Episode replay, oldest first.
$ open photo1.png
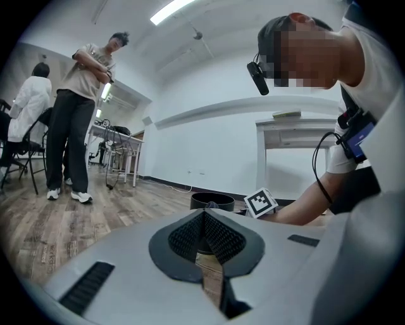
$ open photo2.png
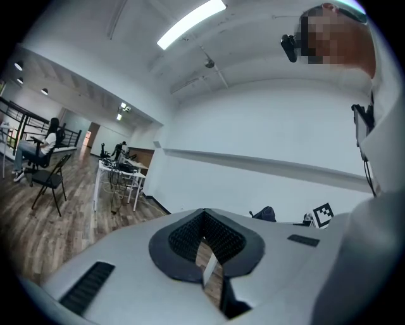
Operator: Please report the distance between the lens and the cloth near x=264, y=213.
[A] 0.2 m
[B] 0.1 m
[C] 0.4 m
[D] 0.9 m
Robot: A
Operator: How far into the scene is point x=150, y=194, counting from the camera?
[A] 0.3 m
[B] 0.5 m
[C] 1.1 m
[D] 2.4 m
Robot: D
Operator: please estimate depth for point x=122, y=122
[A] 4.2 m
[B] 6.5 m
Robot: A
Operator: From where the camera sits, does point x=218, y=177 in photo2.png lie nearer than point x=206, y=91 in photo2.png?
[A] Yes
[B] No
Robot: A
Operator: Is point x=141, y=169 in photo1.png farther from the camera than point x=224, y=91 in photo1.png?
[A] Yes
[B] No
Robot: A
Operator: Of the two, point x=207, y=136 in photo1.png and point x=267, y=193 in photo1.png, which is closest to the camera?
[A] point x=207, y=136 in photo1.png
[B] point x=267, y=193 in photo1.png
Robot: B
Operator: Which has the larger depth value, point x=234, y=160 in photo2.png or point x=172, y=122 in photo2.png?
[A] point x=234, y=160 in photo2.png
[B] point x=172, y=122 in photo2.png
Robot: B
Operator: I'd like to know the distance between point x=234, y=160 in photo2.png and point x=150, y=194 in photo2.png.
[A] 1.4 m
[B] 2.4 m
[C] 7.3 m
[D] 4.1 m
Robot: B
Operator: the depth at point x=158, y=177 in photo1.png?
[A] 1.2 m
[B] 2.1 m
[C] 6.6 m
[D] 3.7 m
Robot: B
